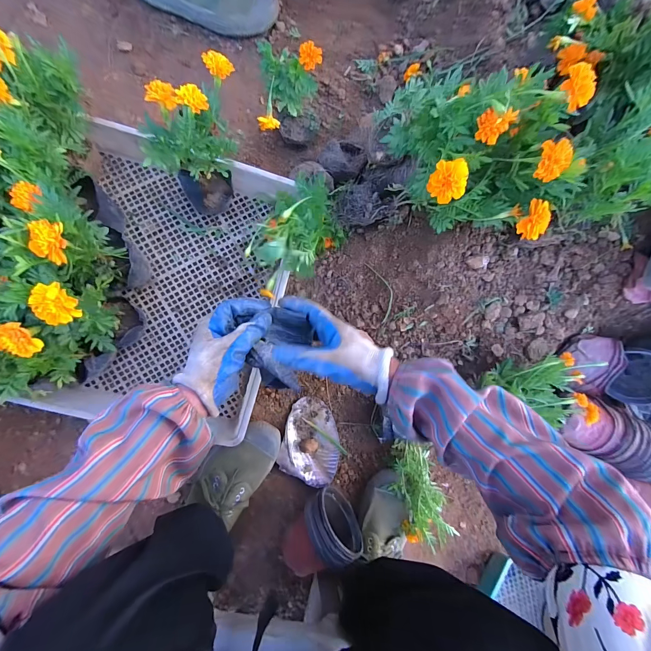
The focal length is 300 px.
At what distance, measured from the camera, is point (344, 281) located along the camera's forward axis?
515mm

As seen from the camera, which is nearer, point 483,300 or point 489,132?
point 489,132

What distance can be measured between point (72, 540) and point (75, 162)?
1.596 ft

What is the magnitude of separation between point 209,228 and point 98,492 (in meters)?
0.390

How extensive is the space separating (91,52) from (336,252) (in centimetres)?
51.0

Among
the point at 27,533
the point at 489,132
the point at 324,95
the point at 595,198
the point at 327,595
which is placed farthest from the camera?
the point at 324,95

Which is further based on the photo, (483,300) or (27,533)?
(483,300)

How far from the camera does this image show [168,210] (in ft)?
1.613

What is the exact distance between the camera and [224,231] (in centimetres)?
50.2

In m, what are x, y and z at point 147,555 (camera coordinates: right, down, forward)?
(-0.142, 0.184, 0.238)

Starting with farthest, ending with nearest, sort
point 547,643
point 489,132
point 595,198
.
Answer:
point 595,198
point 489,132
point 547,643

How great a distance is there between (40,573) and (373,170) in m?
0.592

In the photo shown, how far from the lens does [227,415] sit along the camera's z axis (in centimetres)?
49.8

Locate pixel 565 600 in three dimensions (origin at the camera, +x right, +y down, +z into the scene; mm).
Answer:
(165, 189, 205)

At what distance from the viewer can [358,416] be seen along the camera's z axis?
53.6 centimetres

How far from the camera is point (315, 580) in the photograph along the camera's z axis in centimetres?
51.0

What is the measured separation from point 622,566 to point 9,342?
530mm

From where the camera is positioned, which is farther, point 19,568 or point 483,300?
point 483,300

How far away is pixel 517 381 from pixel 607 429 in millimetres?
189

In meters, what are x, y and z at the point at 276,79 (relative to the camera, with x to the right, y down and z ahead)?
(-0.066, -0.330, 0.401)

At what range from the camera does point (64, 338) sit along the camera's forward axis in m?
0.330

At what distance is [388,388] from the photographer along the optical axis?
308 millimetres

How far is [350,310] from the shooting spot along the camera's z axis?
0.523 meters
